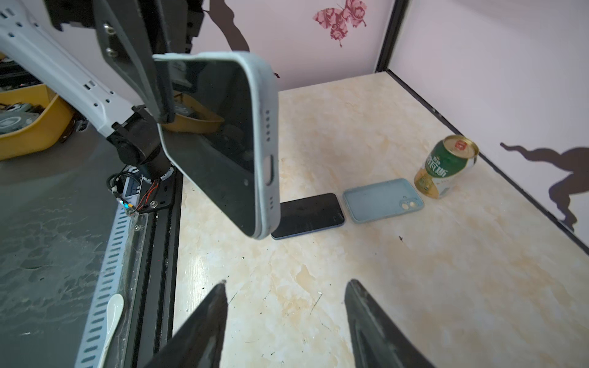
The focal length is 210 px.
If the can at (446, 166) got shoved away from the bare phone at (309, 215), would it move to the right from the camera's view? yes
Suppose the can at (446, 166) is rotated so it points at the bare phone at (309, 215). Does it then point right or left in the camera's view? left
